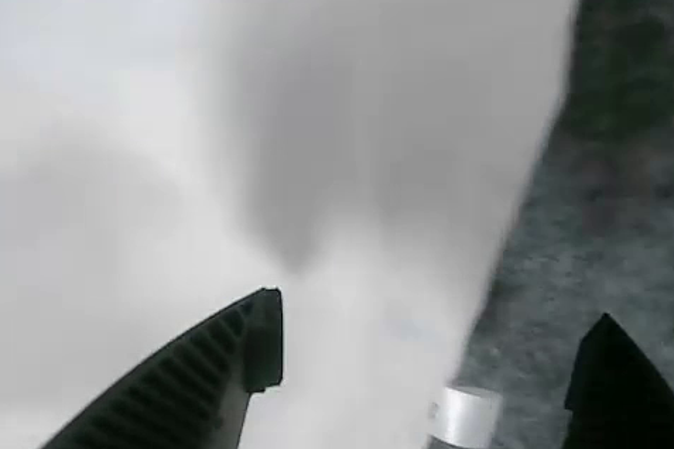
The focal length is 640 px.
Q: Estimate depth: the white shirt seen at [185, 108]. A rough figure will do.
A: about 6 inches
Q: Taking depth into account, what's the distance between the white shirt seen at [185, 108] and the small white tag seen at [466, 415]? A rough figure will do.
A: about 4 inches
